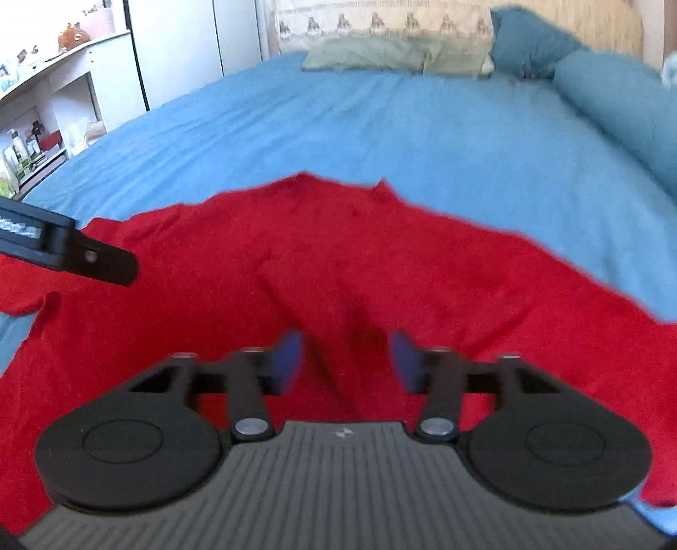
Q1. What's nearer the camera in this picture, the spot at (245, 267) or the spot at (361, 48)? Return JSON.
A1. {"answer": "spot at (245, 267)"}

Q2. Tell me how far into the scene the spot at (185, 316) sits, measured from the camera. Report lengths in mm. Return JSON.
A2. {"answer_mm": 169}

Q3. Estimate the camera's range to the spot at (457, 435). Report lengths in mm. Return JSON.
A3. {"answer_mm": 55}

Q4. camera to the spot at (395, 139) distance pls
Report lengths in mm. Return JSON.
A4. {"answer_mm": 376}

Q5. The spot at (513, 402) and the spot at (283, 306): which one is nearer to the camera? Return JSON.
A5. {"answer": "spot at (513, 402)"}

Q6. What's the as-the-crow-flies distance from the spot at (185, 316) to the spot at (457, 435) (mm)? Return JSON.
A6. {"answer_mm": 164}

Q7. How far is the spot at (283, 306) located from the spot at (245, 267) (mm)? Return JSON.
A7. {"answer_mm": 43}

